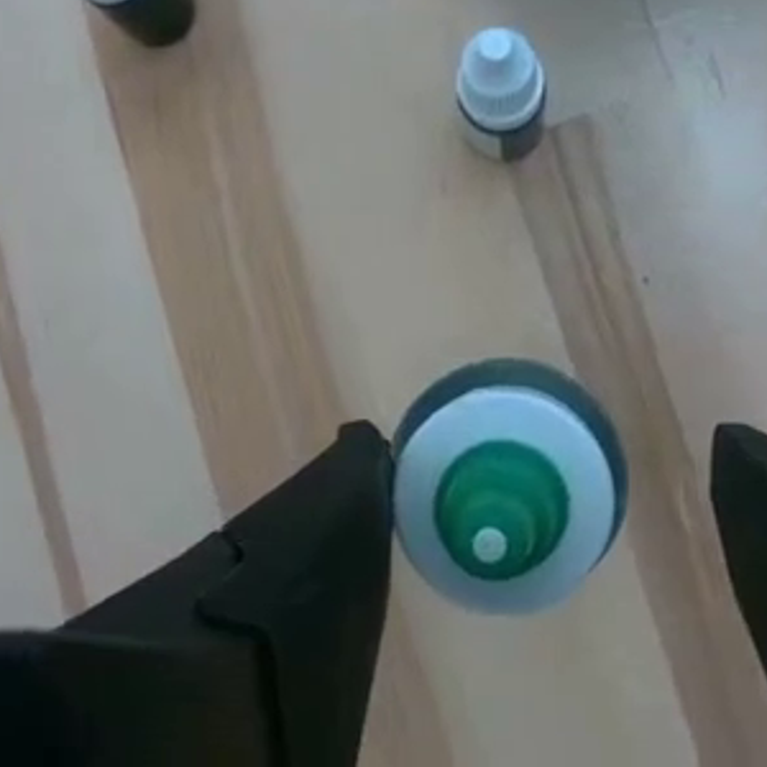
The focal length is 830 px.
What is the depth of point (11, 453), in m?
0.206
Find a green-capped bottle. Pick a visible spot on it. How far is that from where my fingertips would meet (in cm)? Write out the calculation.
Where the fingertips would meet: pixel (556, 453), depth ≈ 10.9 cm
Green-capped bottle: pixel (504, 489), depth ≈ 9.7 cm
Forward = object depth − fingertip depth = 9.7 − 10.9 = -1.2 cm
Right of the fingertips ≈ -0.7 cm
Down from the fingertips ≈ 0.2 cm
Straight-line distance = √(forward² + right² + down²) = √((-1.2)² + (-0.7)² + 0.2²) = 1.4 cm
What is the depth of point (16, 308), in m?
0.208
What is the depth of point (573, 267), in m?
0.198
